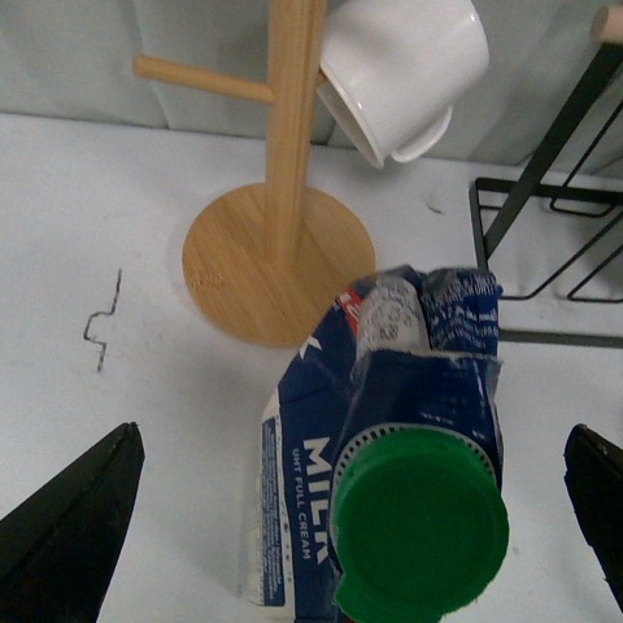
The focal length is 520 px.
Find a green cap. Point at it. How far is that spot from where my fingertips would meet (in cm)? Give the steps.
Where the fingertips would meet: pixel (342, 428), depth ~ 10.2 cm
Green cap: pixel (419, 515), depth ~ 8.5 cm
Forward = object depth - fingertip depth = 8.5 - 10.2 = -1.7 cm
Right of the fingertips ~ 1.1 cm
Down from the fingertips ~ 1.1 cm
Straight-line distance = sqrt(forward**2 + right**2 + down**2) = sqrt((-1.7)**2 + 1.1**2 + 1.1**2) = 2.3 cm
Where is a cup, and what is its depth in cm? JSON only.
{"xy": [399, 59], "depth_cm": 21.8}
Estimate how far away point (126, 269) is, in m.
0.344
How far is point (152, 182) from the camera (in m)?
0.381
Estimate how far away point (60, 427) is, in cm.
29.1
